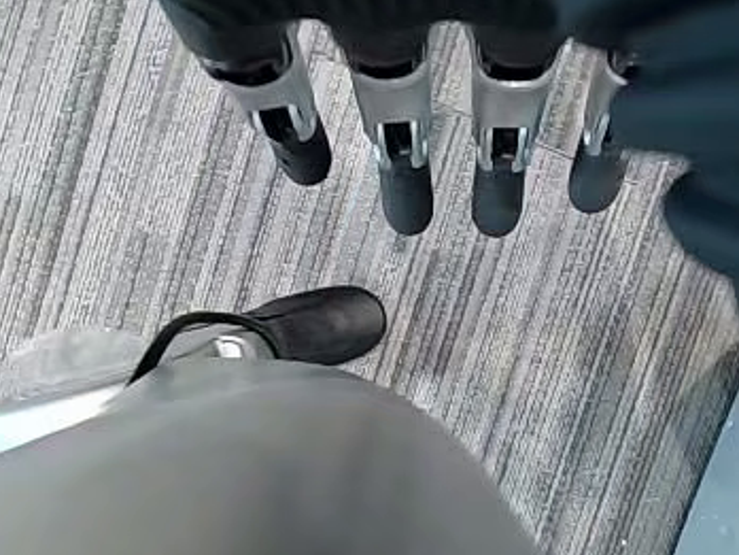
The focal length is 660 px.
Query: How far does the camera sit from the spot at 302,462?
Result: 5.9 in
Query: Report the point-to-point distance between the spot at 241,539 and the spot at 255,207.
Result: 18.1 in
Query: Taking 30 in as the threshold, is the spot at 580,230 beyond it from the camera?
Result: nope
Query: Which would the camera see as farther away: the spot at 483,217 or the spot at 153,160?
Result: the spot at 153,160
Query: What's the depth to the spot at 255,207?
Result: 22.4 in
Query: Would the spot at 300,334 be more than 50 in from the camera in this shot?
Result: nope
